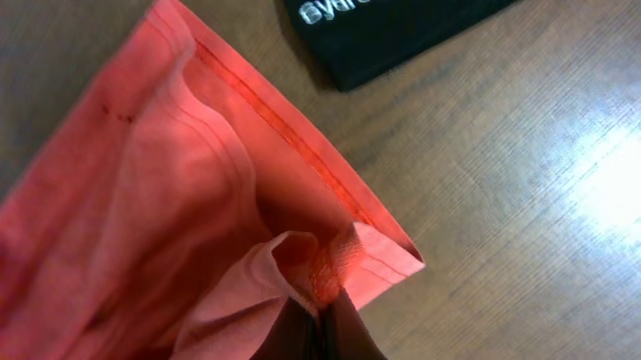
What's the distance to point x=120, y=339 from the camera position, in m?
0.183
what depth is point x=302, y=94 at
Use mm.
153
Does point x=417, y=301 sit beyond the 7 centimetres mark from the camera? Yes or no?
yes
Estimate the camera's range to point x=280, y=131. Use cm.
15.6
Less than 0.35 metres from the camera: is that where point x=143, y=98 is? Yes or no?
yes
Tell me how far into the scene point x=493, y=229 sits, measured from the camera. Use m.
0.150
